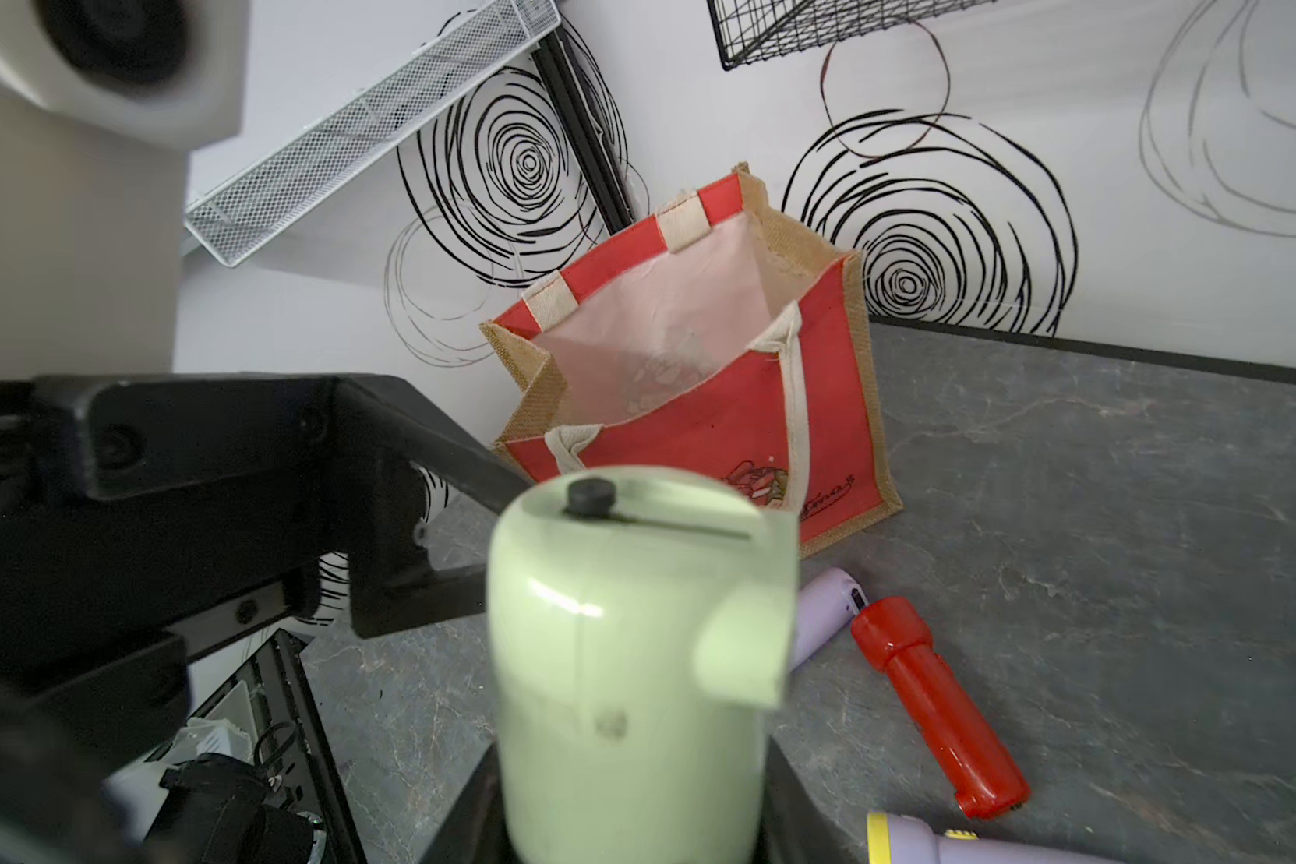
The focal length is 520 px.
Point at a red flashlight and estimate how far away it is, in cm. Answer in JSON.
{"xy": [889, 631], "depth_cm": 34.8}
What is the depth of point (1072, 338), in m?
0.504
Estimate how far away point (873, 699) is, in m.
0.365
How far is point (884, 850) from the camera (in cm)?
27.8
